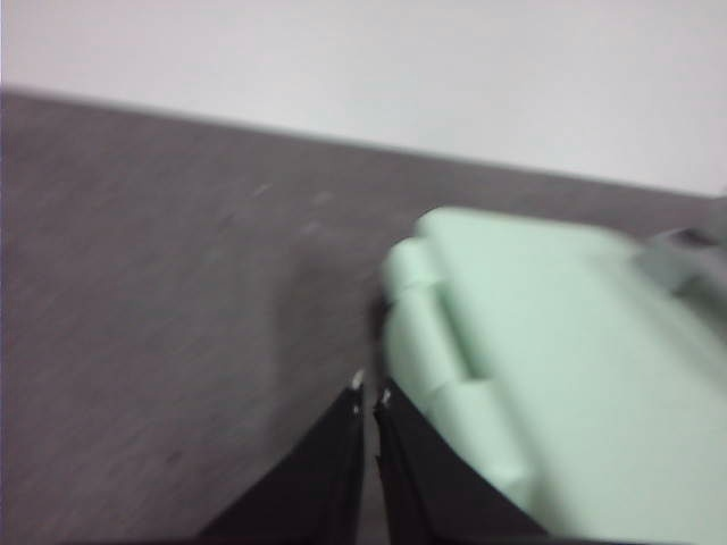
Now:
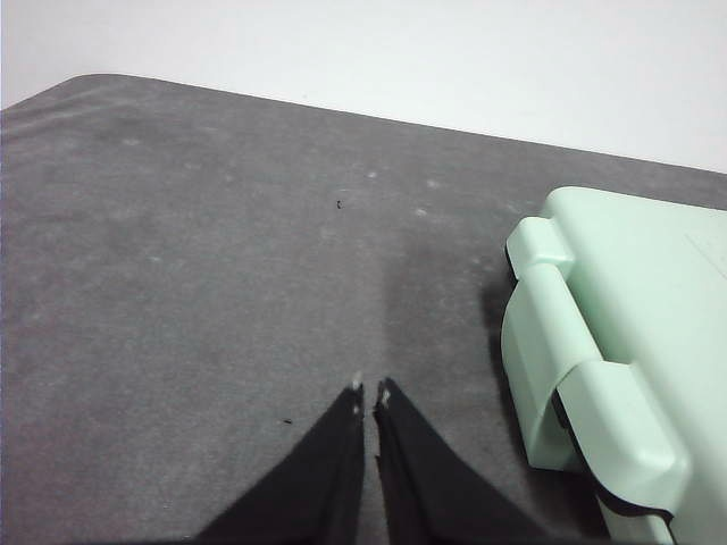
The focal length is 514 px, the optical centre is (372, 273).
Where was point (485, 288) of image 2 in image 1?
[371, 303]
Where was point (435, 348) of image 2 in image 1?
[325, 365]
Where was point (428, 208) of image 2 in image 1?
[315, 224]
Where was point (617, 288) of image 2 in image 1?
[477, 310]
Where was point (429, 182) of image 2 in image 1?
[318, 196]
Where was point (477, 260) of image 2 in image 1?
[364, 275]
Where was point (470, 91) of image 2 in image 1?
[355, 104]
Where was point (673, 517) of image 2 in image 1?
hidden
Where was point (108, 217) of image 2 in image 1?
out of view
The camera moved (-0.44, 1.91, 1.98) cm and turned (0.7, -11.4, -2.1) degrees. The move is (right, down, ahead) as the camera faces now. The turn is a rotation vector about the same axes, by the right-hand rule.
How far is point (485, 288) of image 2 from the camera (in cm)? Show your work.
Same point in image 1: (371, 303)
Lens distortion: small
Corrected for the turn = (371, 303) rotated by (-0.7, 11.4, 2.1) degrees = (473, 312)
Parallax in y = 312 − 288 = 24 px
Pixels from centre = 312 − 273 = 39 px
Depth = (focal length × move down − pixels from centre × move ahead) / parallax = (514 × 1.91 − 39 × 1.98) / 24 = (981.74 − 77.22) / 24 = 904.52 / 24 = 37.7 cm
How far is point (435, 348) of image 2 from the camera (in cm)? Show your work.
Same point in image 1: (325, 365)
Lens distortion: small
Corrected for the turn = (325, 365) rotated by (-0.7, 11.4, 2.1) degrees = (424, 372)
Parallax in y = 372 − 348 = 24 px
Pixels from centre = 372 − 273 = 99 px
Depth = (focal length × move down − pixels from centre × move ahead) / parallax = (514 × 1.91 − 99 × 1.98) / 24 = (981.74 − 196.02) / 24 = 785.72 / 24 = 32.7 cm
